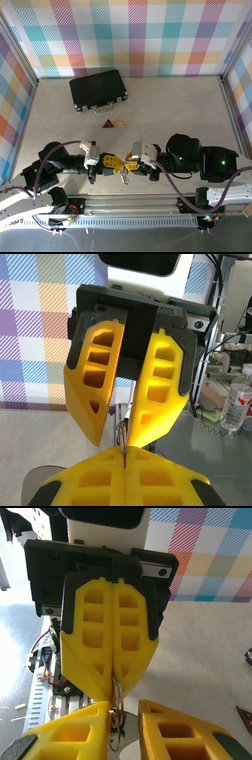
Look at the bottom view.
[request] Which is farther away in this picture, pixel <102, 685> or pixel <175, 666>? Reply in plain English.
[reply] The more distant is pixel <175, 666>.
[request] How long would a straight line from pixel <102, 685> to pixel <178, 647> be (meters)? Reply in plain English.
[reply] Roughly 0.549 m in a straight line.
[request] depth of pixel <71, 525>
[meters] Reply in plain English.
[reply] About 0.125 m from the camera.
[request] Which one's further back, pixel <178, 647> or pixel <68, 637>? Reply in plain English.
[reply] The more distant is pixel <178, 647>.
